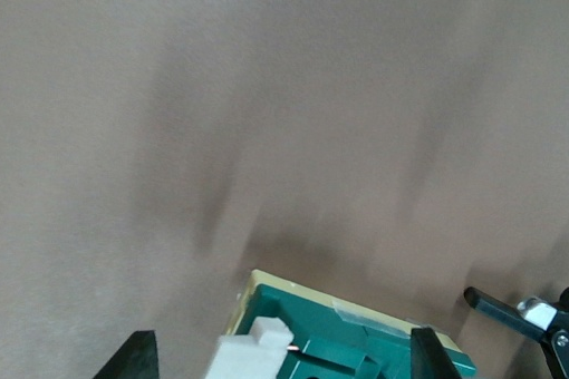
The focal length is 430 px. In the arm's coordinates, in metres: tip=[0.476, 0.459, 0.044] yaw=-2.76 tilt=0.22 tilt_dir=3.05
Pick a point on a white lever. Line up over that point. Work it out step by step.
White lever: pixel (246, 366)
Spot straight below the gripper: (284, 337)
Error right in the picture ≈ -0.015 m
Error up in the picture ≈ -0.008 m
Picture right, in the arm's axes = (cos(yaw), sin(yaw)) = (cos(-2.76), sin(-2.76)) = (-0.928, -0.372)
Picture up, in the arm's axes = (-sin(yaw), cos(yaw)) = (0.372, -0.928)
Move = error right × picture right + error up × picture up = -0.015 × (-0.928, -0.372) + (-0.008) × (0.372, -0.928) = (0.011, 0.013) m
Goal = tip + move = (0.476, 0.459) + (0.011, 0.013) = (0.487, 0.472) m
Length of the move = √(0.011² + 0.013²) = 0.017 m
Lined up before the move (within 0.02 m)? 0.017 < 0.02, so yes
